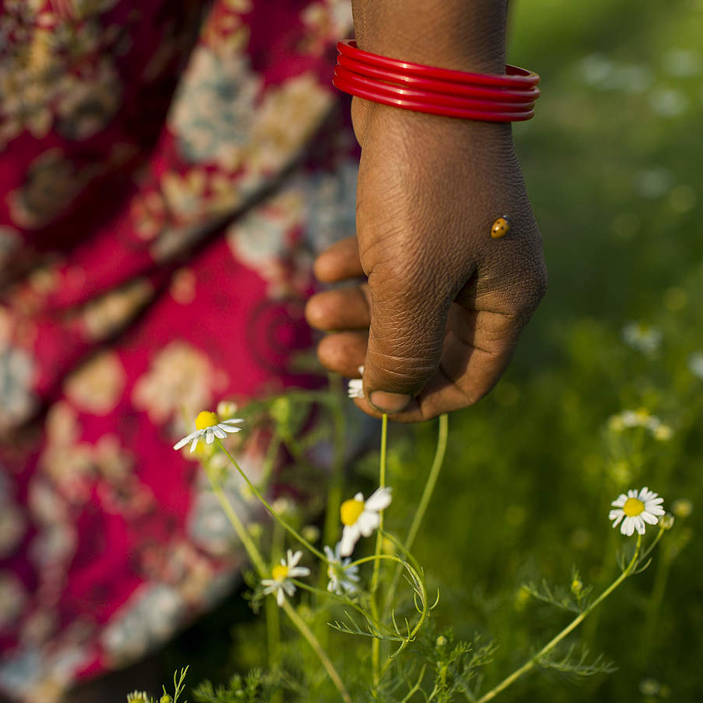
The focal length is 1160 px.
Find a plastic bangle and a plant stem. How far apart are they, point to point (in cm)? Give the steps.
Plastic bangle: at (441, 73), depth ~ 37.1 cm
Plant stem: at (378, 552), depth ~ 40.4 cm
Difference in the image plane ~ 15.9 cm
Depth difference = 40.4 - 37.1 = 3.3 cm
Straight-line distance = sqrt(difference in the image plane**2 + depth difference**2) = sqrt(15.9**2 + 3.3**2) = 16.2 cm
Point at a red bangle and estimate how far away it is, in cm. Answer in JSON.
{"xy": [437, 86], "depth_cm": 37.2}
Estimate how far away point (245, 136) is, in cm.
58.1
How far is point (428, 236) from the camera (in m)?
0.378
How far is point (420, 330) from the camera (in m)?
0.391
